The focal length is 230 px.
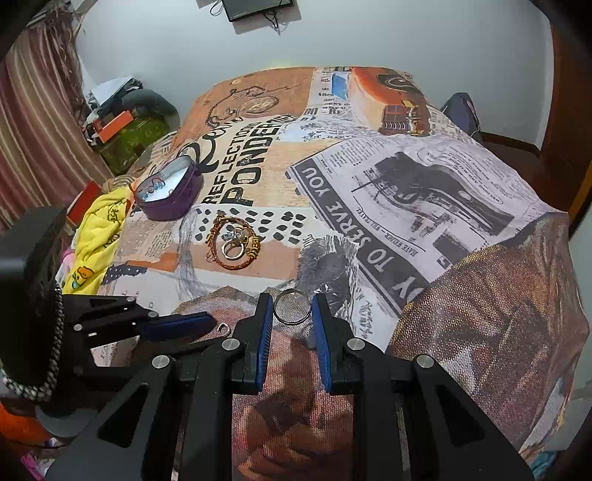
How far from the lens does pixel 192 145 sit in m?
0.355

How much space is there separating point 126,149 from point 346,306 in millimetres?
1793

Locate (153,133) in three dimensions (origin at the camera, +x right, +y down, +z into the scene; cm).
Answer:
(-105.5, -86.8, 139.4)

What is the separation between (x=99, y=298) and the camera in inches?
5.19

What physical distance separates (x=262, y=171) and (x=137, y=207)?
0.236 metres

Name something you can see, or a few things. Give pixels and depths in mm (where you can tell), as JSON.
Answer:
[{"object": "yellow cloth", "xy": [96, 237], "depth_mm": 434}, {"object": "larger silver ring", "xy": [292, 306]}]

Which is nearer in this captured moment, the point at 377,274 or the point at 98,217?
the point at 377,274

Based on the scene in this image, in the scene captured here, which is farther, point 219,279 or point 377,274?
point 219,279

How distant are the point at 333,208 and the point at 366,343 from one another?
0.547 ft

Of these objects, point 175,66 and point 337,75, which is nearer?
point 337,75

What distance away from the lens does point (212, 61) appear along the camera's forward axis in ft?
3.614

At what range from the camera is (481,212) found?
130mm

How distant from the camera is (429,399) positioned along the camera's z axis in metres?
0.046

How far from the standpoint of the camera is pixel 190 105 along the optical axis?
1.398 m

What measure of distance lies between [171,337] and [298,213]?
164mm

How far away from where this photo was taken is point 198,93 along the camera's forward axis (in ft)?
4.312

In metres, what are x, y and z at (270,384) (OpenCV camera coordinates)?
(-0.012, 0.090, 0.128)

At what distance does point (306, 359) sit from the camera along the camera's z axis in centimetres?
13.9
